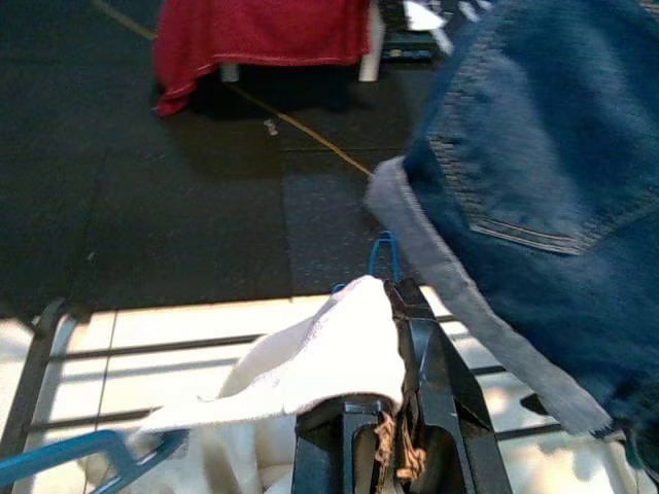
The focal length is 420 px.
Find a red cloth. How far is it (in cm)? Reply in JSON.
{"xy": [202, 33], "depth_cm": 104.3}
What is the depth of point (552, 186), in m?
0.21
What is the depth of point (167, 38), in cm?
112.2
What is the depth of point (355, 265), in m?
0.99
